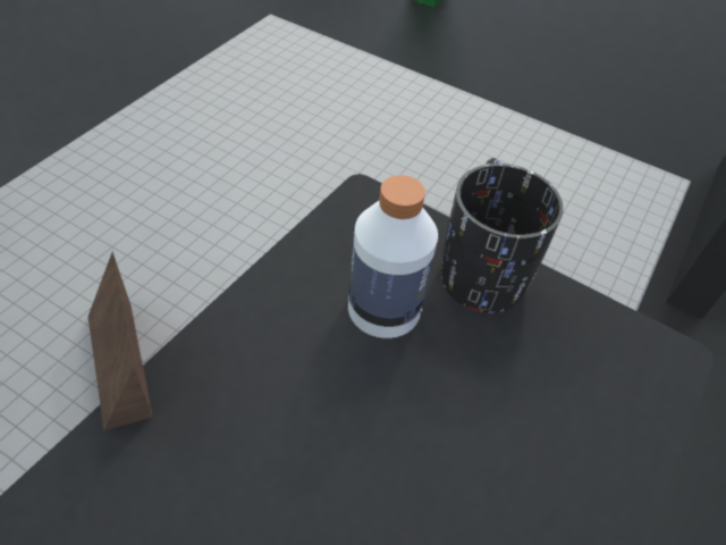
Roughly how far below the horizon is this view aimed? 49 deg.
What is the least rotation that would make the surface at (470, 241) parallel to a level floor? 90 deg.
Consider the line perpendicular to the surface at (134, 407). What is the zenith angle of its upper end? 90 deg.
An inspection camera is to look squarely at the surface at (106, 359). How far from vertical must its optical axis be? 63 deg.
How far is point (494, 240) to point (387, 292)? 8.6 cm.
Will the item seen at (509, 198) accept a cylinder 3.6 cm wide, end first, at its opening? Yes.
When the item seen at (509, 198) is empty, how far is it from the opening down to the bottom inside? 9.3 cm.
